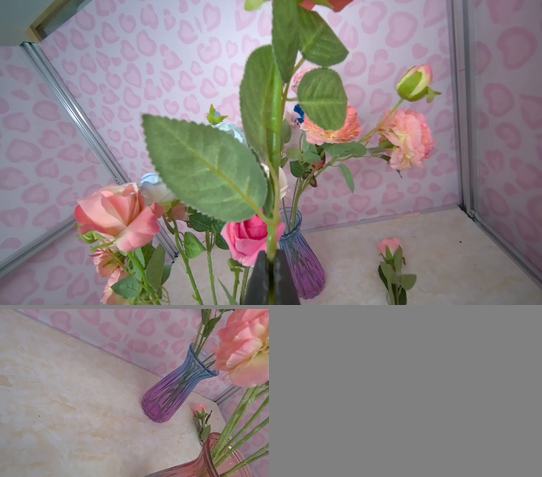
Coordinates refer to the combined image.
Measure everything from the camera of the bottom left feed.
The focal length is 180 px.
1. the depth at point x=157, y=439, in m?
0.51 metres
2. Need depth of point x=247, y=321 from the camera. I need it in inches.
5 inches
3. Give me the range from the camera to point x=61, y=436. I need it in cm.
37 centimetres
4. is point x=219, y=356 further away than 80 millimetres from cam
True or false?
true
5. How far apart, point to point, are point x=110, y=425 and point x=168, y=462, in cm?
18 centimetres
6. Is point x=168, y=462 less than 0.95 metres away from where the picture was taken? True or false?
true
